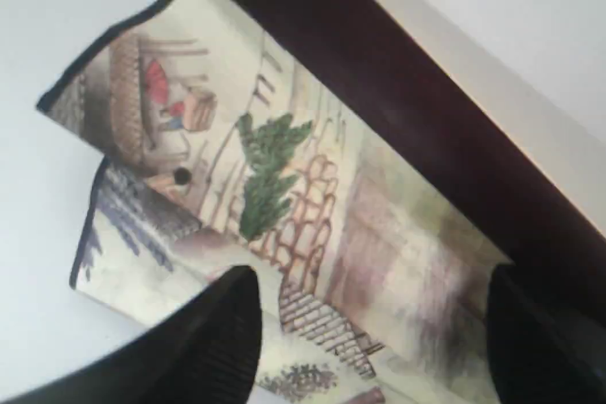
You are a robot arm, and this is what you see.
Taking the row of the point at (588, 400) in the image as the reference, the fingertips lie above it.
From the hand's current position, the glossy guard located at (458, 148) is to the right.
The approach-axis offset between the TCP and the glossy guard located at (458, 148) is 1.4 cm.
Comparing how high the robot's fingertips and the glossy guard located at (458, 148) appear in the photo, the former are lower.
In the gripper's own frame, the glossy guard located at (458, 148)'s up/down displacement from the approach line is 3.4 cm up.
